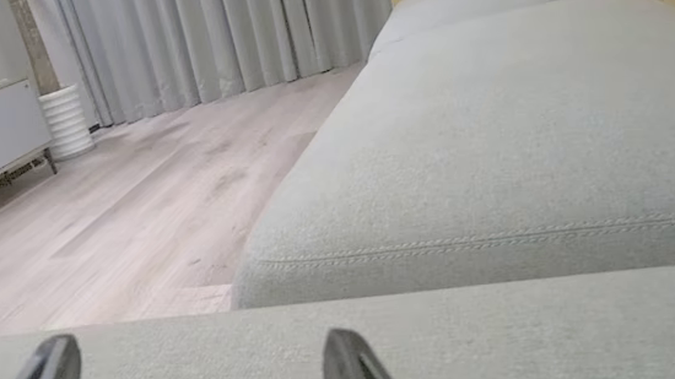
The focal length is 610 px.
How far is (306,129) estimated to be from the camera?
248.9 cm

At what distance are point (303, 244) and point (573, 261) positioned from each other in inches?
8.51

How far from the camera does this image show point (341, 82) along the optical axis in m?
3.202

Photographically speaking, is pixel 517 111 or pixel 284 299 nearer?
pixel 284 299

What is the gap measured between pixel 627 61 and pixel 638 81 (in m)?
0.100

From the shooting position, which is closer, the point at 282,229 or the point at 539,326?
the point at 539,326

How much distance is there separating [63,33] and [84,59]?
193mm

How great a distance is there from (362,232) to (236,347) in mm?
240

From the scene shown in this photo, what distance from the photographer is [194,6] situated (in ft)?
11.948

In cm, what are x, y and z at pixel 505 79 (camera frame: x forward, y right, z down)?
(85.5, 19.9, -13.1)

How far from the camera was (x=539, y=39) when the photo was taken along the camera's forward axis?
105.6cm

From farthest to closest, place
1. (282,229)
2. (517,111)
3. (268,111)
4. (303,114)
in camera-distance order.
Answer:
(268,111), (303,114), (517,111), (282,229)

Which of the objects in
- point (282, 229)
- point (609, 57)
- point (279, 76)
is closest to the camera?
point (282, 229)

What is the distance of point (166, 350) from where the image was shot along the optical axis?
0.351 metres

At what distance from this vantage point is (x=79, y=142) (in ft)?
10.498

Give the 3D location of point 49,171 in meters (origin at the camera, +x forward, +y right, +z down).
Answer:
(2.998, -1.481, -0.123)

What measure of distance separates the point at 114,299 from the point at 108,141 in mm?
2258

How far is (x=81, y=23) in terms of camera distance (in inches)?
147.39

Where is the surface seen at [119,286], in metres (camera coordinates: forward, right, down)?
(1.419, -0.530, 0.230)

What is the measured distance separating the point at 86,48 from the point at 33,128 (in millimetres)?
1164

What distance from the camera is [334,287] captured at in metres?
0.547

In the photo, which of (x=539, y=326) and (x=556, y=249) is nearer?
(x=539, y=326)

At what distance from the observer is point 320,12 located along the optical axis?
358.3 cm
